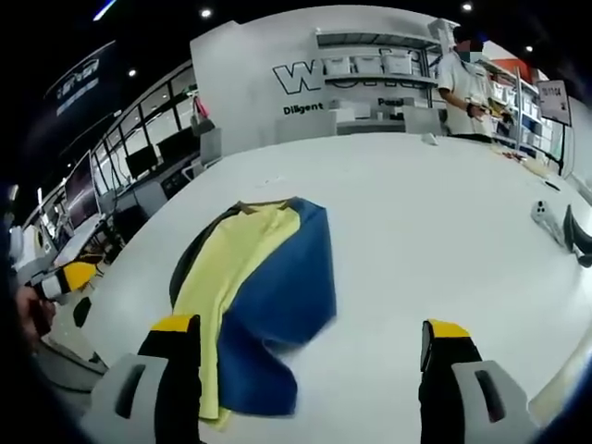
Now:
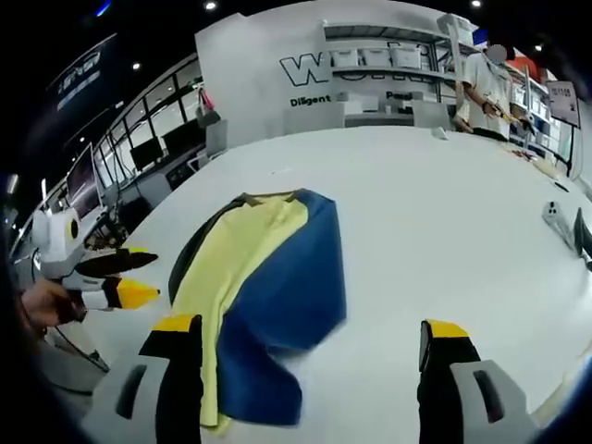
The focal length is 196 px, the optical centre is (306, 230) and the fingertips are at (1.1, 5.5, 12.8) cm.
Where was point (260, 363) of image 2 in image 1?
[258, 357]
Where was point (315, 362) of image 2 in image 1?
[309, 356]
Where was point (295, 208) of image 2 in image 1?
[288, 215]
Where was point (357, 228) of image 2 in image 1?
[346, 233]
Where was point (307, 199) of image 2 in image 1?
[299, 207]
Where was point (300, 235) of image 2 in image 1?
[293, 241]
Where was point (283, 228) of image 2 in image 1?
[277, 234]
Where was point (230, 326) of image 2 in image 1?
[229, 325]
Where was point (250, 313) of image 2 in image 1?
[247, 313]
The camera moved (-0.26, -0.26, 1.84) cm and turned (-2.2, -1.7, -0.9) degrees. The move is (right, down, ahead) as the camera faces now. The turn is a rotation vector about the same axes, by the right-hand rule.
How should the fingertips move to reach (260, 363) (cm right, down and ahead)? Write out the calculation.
In image 1: (258, 357)
Lens distortion: large, but it mostly cancels out here
With the camera's turn undone = (258, 357) rotated by (2.2, 1.7, 0.9) degrees = (263, 345)
Parallax in y = 345 - 363 = -18 px
Pixels from centre = 345 - 230 = 115 px
Depth = (focal length × move down - pixels from centre × move ahead) / parallax = (196 × (-0.26) - 115 × 1.84) / (-18) = (-50.96 - 211.6) / (-18) = -262.56 / (-18) = 14.6 cm
Right of the camera ≈ -4.2 cm
Down from the camera ≈ 12.2 cm
From the fingertips = (right, down, depth) - fingertips = (-4.2, 12.2, 14.6) - (1.1, 5.5, 12.8) = (-5.3, 6.7, 1.8) cm
If I closed now, would that point be between the fingertips? no
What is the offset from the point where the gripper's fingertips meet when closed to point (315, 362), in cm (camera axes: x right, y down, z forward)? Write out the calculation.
In image 1: (309, 356)
Lens distortion: too large to triangulate
Estimated depth ≈ 15.1 cm
Right of the camera ≈ 0.9 cm
Down from the camera ≈ 12.1 cm
From the fingertips = (right, down, depth) - fingertips = (0.9, 12.1, 15.1) - (1.1, 5.5, 12.8) = (-0.2, 6.6, 2.3) cm
If I closed now, would that point be between the fingertips? no
